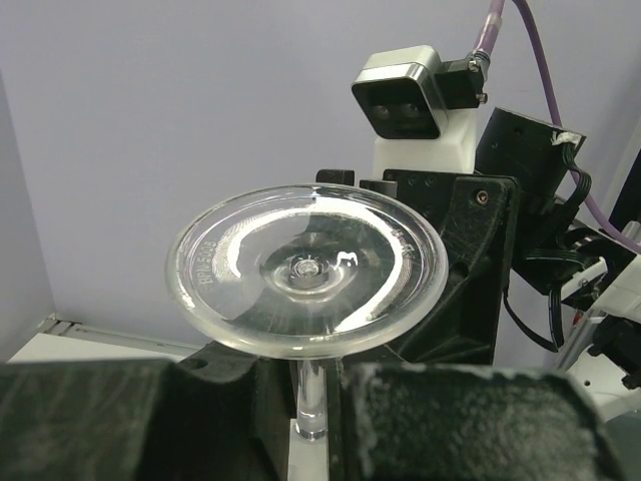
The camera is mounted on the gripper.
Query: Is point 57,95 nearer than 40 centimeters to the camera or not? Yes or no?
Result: No.
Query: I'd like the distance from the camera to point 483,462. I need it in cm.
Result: Somewhere near 3 centimeters.
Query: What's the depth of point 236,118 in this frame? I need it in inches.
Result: That's 24 inches.
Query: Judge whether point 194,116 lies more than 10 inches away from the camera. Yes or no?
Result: Yes.
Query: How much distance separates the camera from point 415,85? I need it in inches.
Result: Around 7 inches.
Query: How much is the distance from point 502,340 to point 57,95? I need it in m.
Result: roughly 0.89 meters
